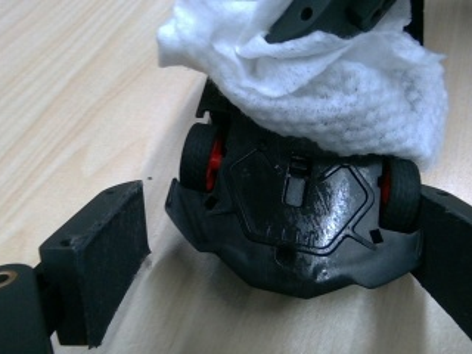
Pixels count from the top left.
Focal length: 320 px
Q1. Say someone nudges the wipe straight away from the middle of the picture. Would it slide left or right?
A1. Right

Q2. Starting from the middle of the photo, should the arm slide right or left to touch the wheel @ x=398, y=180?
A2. Right

